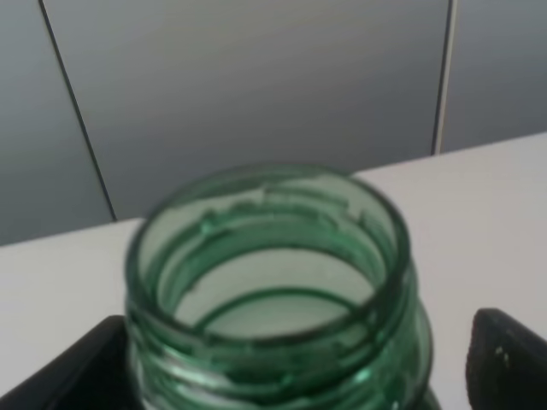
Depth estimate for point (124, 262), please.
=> 38 cm
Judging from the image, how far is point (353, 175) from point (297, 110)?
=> 15 cm
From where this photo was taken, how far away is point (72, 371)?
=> 8 cm
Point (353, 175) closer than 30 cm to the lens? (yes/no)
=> No
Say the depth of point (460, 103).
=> 62 cm
